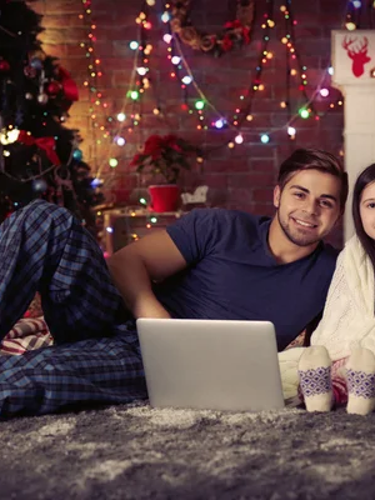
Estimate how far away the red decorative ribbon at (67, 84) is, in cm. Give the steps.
Edges: (62, 66), (72, 101)
Real span ~ 17.1 cm
Span in the image = sqrt((72 - 62)**2 + (101 - 66)**2) = 36 px
Focal length ~ 1040 px
Distance = focal length * real span / span in the image = 1040 * 17.1 / 36 = 494.0 cm
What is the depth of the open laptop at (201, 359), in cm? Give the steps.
Edges: (142, 365), (278, 365)
Real span ~ 29.2 cm
Span in the image = 278 - 142 = 136 px
Distance = focal length * real span / span in the image = 1040 * 29.2 / 136 = 223.3 cm
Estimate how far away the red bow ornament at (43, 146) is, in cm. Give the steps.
Edges: (18, 133), (60, 161)
Real span ~ 22.7 cm
Span in the image = sqrt((60 - 18)**2 + (161 - 133)**2) = 50 px
Distance = focal length * real span / span in the image = 1040 * 22.7 / 50 = 472.2 cm
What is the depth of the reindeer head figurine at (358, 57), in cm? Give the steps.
Edges: (350, 38), (357, 78)
Real span ~ 19.7 cm
Span in the image = sqrt((357 - 350)**2 + (78 - 38)**2) = 41 px
Distance = focal length * real span / span in the image = 1040 * 19.7 / 41 = 499.7 cm
